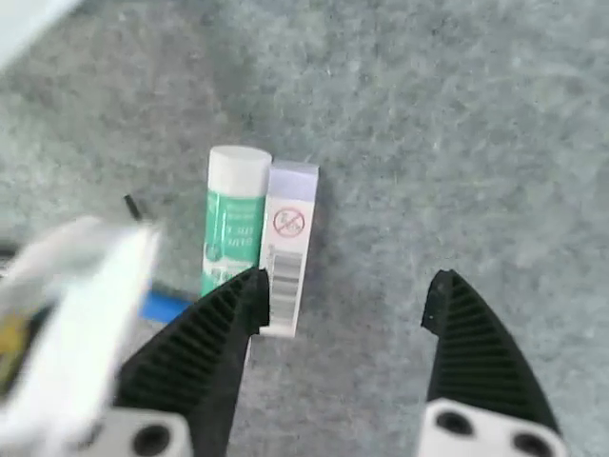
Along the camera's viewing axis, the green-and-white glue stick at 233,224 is 13.9 cm out.
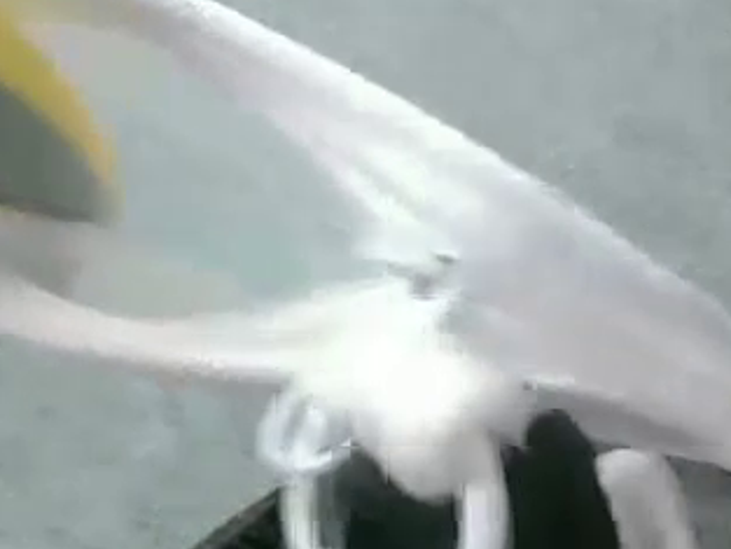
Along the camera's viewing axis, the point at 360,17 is 43.7 cm out.
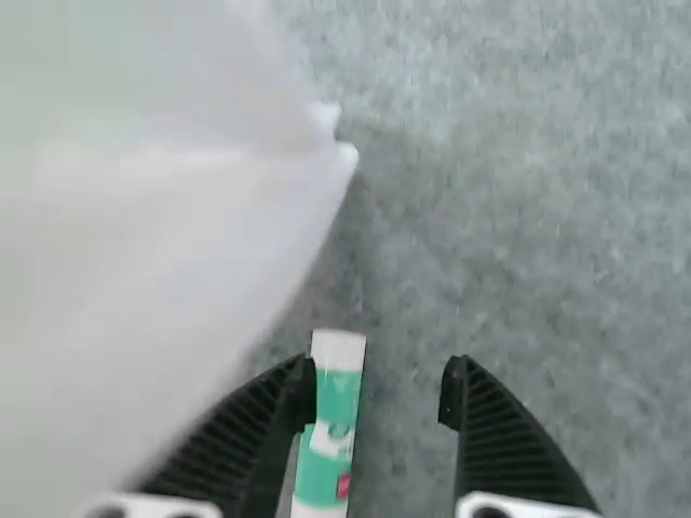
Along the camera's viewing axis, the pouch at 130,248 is 14.7 cm out.
